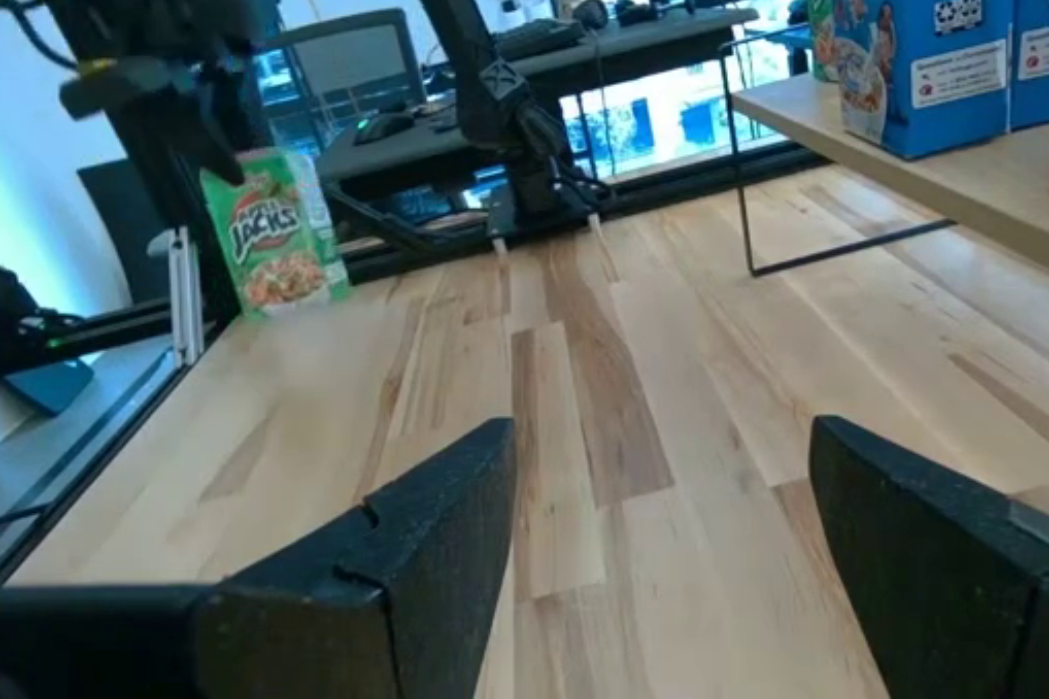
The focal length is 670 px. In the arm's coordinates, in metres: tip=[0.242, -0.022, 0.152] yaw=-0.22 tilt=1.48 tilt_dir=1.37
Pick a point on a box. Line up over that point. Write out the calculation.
Box: at (922, 11)
Going straight down, the gripper lands: below the picture
Error right in the picture ≈ 0.115 m
Error up in the picture ≈ 0.182 m
Picture right, in the arm's axes = (cos(yaw), sin(yaw)) = (cos(-0.22), sin(-0.22)) = (0.976, -0.218)
Picture up, in the arm's axes = (-sin(yaw), cos(yaw)) = (0.218, 0.976)
Move = error right × picture right + error up × picture up = 0.115 × (0.976, -0.218) + 0.182 × (0.218, 0.976) = (0.152, 0.153) m
Goal = tip + move = (0.242, -0.022) + (0.152, 0.153) = (0.394, 0.131) m
Length of the move = √(0.152² + 0.153²) = 0.216 m
Already lined up (within 0.02 m)? 0.216 ≥ 0.02, so no
